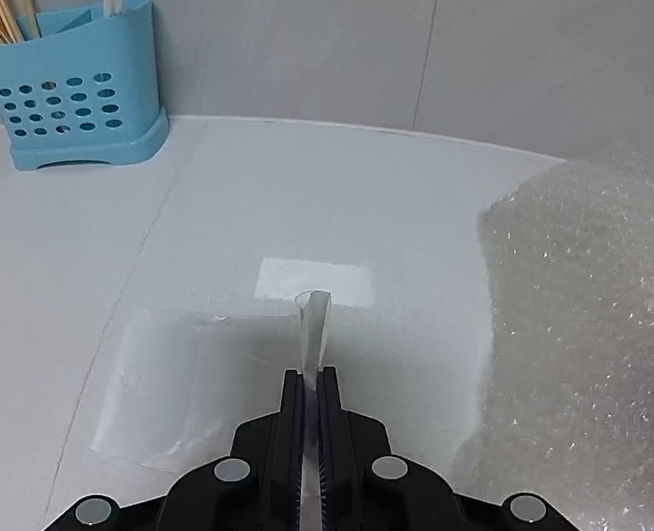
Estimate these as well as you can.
Depth estimate for the blue utensil holder at column 72, row 103, please. Answer in a sentence. -> The blue utensil holder at column 72, row 103 has a depth from the camera of 299 mm.
Tell me if point column 84, row 203 is beyond 540 mm from the camera. Answer yes or no. -> No
I want the one farther from the camera, point column 345, row 192 or point column 256, row 295. Answer in a sentence. -> Looking at point column 345, row 192 and point column 256, row 295, the one further back is point column 345, row 192.
